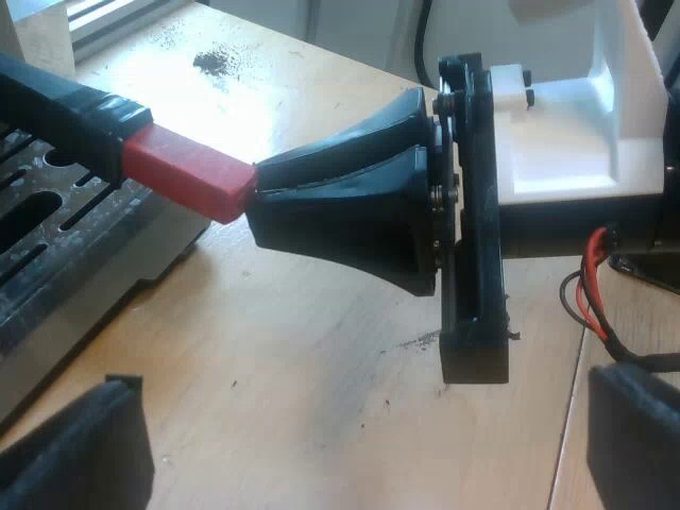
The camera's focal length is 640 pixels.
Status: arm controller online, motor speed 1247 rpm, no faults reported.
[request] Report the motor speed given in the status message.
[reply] 1247 rpm
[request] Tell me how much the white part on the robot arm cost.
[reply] I can't tell its cost from the photo.
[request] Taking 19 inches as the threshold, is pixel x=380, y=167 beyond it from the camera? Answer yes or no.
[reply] no
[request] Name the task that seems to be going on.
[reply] A robot gripper handling a black and red handle
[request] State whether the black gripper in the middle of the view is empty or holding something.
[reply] It is holding the red end of a black handle.
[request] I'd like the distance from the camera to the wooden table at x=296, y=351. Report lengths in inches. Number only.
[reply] 14.8
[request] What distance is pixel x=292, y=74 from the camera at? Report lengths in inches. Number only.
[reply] 23.9
